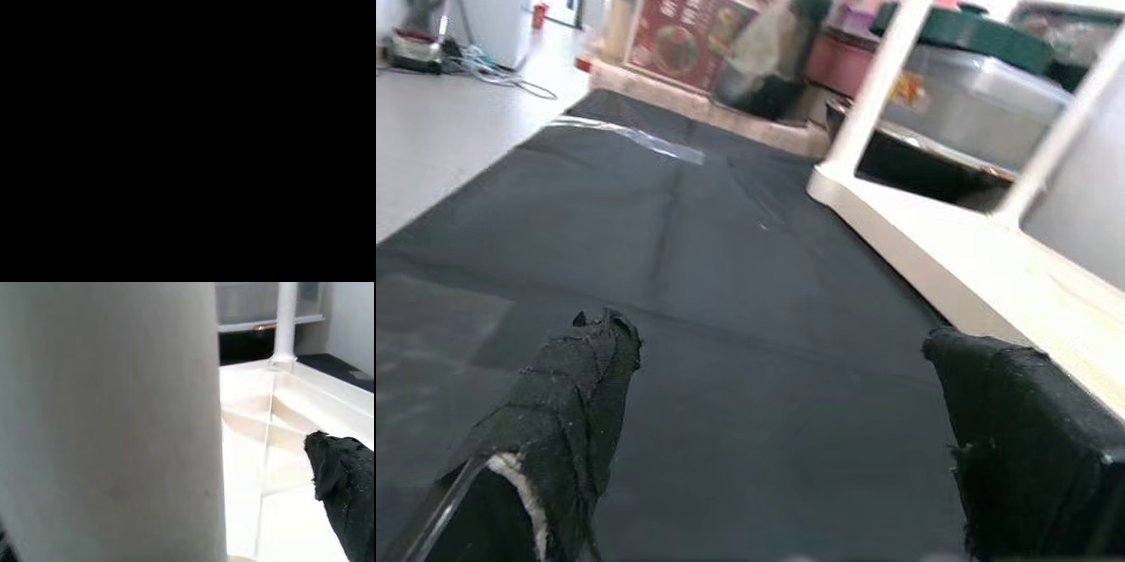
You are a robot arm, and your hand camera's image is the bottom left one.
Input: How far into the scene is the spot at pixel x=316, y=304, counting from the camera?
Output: Close to 600mm.
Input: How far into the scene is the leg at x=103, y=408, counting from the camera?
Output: Close to 48mm.
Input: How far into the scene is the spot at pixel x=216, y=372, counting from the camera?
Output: Close to 64mm.
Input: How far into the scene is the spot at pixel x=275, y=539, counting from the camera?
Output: Close to 211mm.
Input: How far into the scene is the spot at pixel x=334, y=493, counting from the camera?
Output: Close to 79mm.
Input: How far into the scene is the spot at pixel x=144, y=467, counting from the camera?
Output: Close to 54mm.
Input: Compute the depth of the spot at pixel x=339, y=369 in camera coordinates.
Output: The spot at pixel x=339, y=369 sits about 552mm away.
